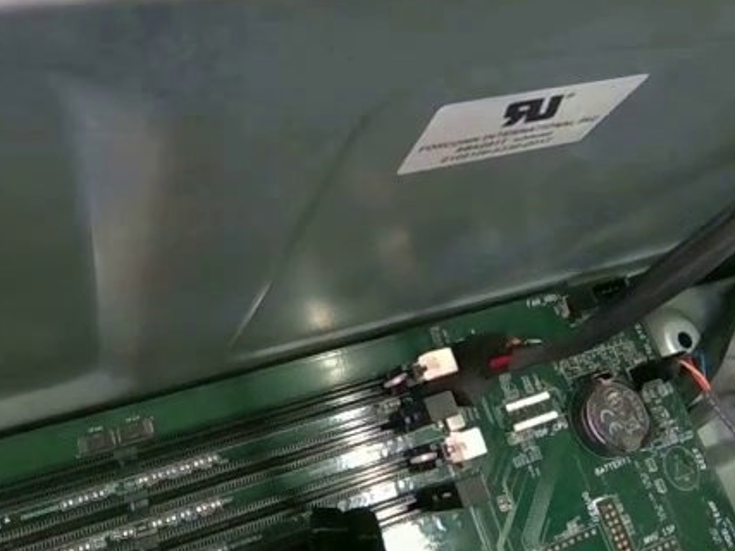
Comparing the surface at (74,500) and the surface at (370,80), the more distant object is the surface at (74,500).
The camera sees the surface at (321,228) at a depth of 3.7 inches.
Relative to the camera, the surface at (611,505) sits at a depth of 7.7 inches.
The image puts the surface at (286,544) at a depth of 6.3 inches.
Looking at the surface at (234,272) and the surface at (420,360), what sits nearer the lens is the surface at (234,272).
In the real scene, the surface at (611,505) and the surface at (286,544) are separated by 3.7 inches, point to point.
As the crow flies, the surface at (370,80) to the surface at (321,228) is 1.4 inches.
